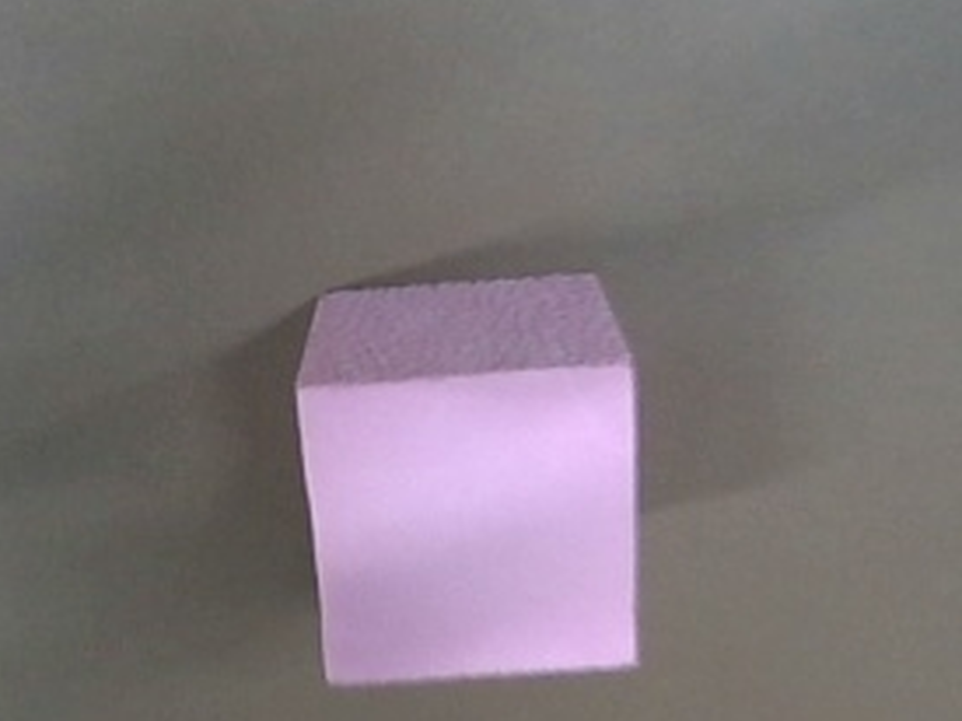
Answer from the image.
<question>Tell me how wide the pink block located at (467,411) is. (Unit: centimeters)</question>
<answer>about 5.7 cm</answer>
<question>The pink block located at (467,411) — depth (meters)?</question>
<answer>about 0.235 m</answer>
